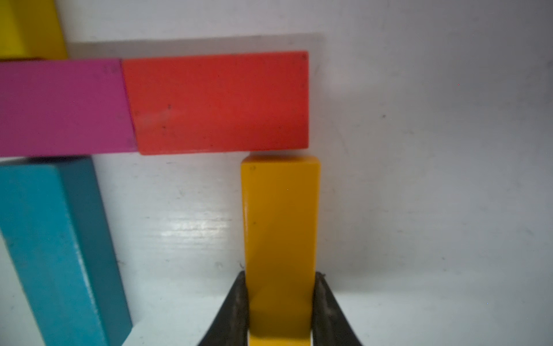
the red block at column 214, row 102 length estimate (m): 0.061
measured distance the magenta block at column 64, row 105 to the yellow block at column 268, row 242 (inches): 3.3
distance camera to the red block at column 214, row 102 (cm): 6.7
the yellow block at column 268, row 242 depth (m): 0.076
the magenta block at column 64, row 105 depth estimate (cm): 6.5
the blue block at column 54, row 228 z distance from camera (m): 0.077
